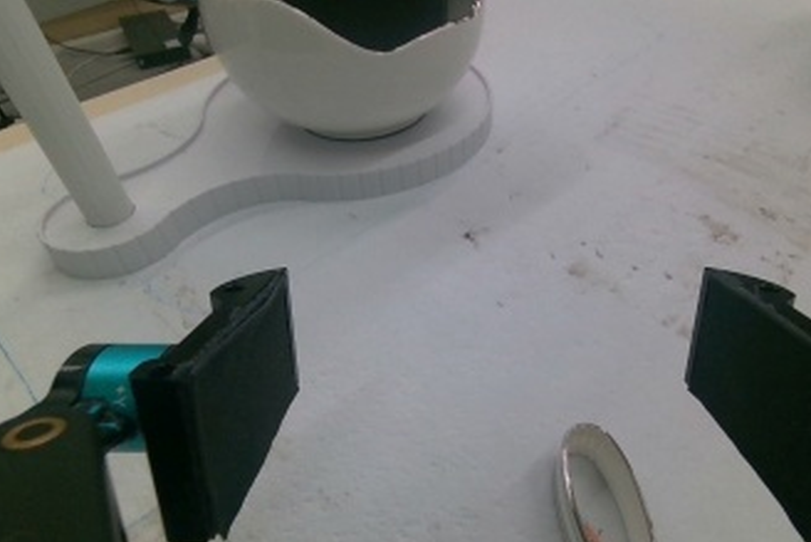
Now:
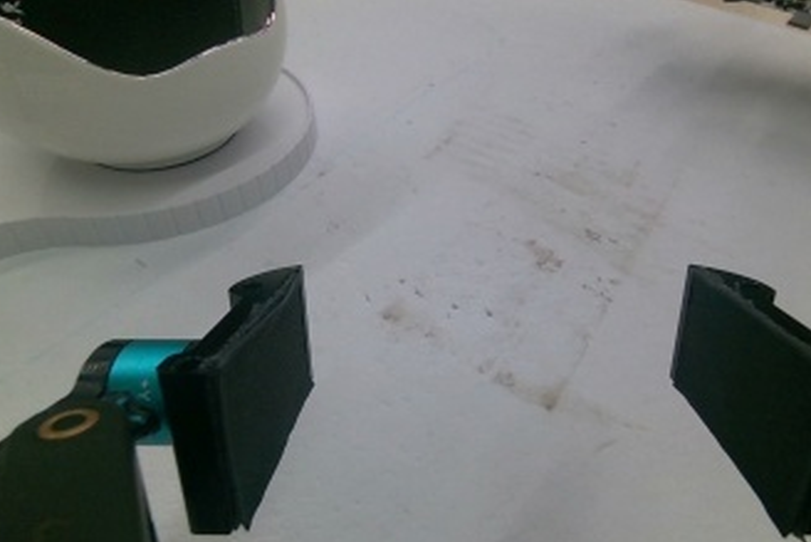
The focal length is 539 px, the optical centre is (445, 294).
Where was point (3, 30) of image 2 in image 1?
[287, 14]
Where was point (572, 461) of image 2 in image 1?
hidden
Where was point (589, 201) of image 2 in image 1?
[762, 183]
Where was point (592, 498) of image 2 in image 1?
hidden
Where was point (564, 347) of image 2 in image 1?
hidden
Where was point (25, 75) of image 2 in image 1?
[294, 51]
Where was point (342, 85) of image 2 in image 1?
[510, 75]
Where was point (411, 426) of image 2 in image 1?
[603, 365]
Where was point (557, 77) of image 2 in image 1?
[719, 69]
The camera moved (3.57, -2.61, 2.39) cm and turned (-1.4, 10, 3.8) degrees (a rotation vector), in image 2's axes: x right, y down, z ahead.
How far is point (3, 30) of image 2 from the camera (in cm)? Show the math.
Match in image 1: (287, 14)
Lens distortion: small
With the camera's turn undone = (287, 14) rotated by (1.4, -10, -3.8) degrees = (154, -9)
Parallax in x = 154 - 3 = 151 px
Pixels from centre = 154 - 445 = -291 px
Depth = (focal length * move right - pixels from centre * move ahead) / parallax = (539 * 3.57 - (-291) * 2.39) / 151 = (1924.23 - (-695.49)) / 151 = 2619.72 / 151 = 17.3 cm
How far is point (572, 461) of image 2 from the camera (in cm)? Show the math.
Match in image 1: hidden, so can't triangulate
Depth ~ 17.7 cm
